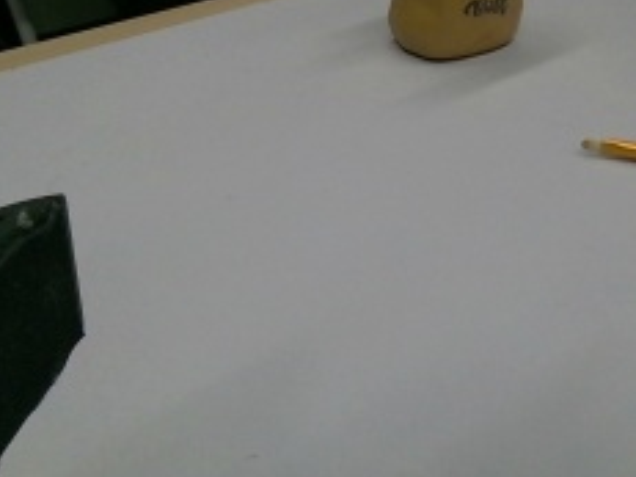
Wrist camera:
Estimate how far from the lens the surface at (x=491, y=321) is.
0.208 m or so.

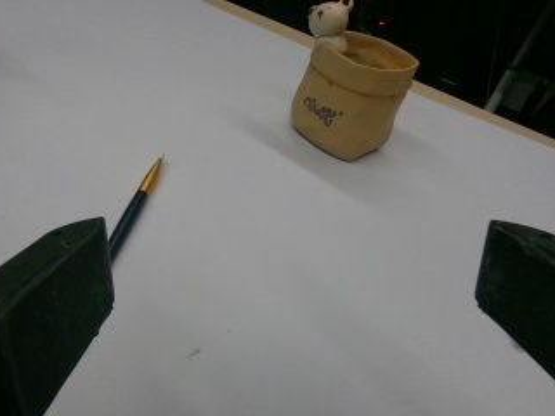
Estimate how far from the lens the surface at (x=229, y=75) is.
0.398 m or so.

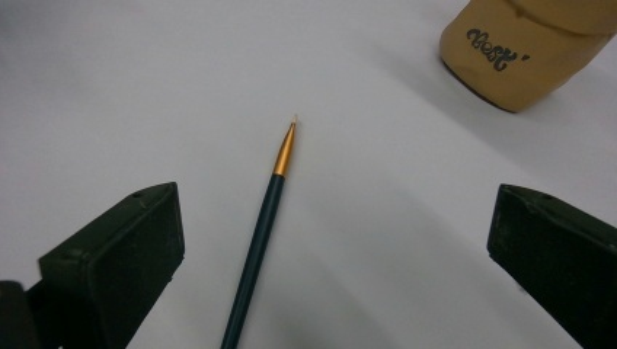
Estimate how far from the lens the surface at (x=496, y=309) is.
0.143 m or so.

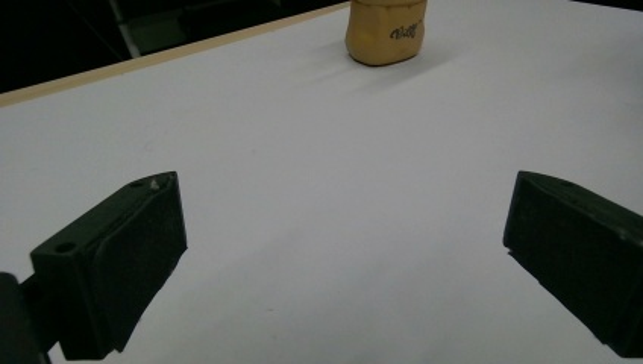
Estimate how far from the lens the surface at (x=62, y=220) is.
0.208 m or so.

